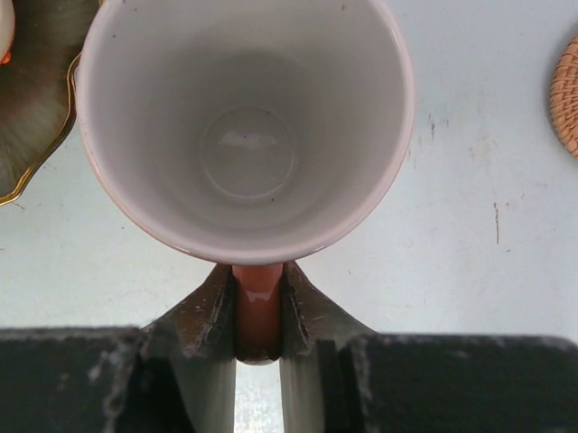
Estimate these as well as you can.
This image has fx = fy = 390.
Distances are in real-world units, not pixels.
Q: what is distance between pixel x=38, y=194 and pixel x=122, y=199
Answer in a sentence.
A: Between pixel x=38, y=194 and pixel x=122, y=199, the distance is 15.1 centimetres.
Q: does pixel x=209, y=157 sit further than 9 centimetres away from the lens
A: Yes.
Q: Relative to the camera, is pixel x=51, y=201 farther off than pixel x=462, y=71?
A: No.
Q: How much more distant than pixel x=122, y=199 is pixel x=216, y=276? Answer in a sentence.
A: Taking pixel x=122, y=199 as the reference, pixel x=216, y=276 is farther away by 2.7 centimetres.
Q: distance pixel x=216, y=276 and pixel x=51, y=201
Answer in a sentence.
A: Between pixel x=216, y=276 and pixel x=51, y=201, the distance is 14.4 centimetres.
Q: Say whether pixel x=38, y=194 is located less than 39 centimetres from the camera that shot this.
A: Yes.
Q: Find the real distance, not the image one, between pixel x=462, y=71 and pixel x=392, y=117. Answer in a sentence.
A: Going straight from pixel x=462, y=71 to pixel x=392, y=117 covers 16.7 centimetres.
